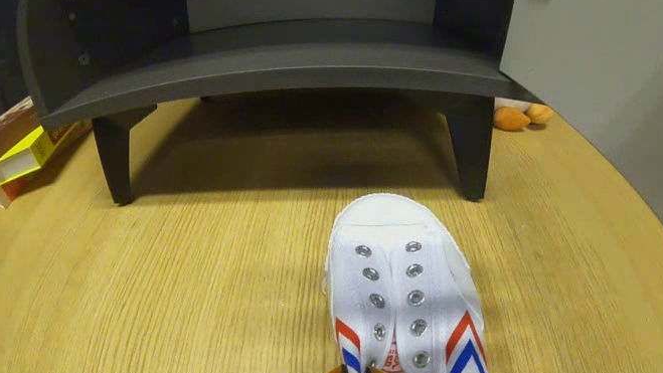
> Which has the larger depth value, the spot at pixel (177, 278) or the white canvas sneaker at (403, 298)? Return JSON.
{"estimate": "spot at pixel (177, 278)"}
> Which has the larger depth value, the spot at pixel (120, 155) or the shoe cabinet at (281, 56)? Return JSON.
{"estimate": "spot at pixel (120, 155)"}
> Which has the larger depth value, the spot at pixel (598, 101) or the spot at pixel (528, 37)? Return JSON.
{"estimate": "spot at pixel (528, 37)"}
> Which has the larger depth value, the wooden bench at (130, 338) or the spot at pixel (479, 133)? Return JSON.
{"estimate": "spot at pixel (479, 133)"}
